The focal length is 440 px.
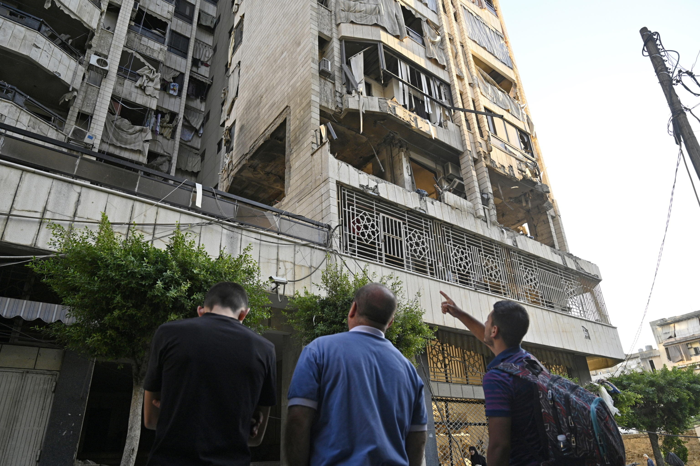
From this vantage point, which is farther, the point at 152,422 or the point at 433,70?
the point at 433,70

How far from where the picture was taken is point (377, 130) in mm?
14602

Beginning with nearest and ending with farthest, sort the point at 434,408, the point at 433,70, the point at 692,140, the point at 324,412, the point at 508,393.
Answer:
1. the point at 324,412
2. the point at 508,393
3. the point at 692,140
4. the point at 434,408
5. the point at 433,70

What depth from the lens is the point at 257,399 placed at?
223 centimetres

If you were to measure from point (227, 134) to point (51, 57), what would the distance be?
21.2 ft

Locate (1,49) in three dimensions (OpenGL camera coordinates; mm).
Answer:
(-11257, 5926, -14055)

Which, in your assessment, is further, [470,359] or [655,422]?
[655,422]

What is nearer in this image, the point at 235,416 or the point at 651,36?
the point at 235,416

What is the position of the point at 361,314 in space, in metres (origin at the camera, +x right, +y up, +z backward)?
(0.06, -0.45, -2.42)

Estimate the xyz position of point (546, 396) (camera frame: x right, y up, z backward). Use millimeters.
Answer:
(1085, -904, -2406)

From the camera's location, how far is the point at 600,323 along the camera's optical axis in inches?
631

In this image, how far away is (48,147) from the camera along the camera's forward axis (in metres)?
7.74

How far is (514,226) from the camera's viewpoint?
2012 centimetres

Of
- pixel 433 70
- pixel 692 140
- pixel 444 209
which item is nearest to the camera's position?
pixel 692 140

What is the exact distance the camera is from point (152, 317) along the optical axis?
20.3 ft

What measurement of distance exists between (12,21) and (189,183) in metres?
10.9

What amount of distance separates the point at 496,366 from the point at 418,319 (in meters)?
6.26

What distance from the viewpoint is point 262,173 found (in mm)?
16406

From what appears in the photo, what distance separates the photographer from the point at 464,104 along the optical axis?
55.5ft

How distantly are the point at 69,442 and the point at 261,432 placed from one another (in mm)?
7162

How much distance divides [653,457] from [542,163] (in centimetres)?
1498

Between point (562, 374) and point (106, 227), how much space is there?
14.5 meters

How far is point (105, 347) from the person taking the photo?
623 centimetres
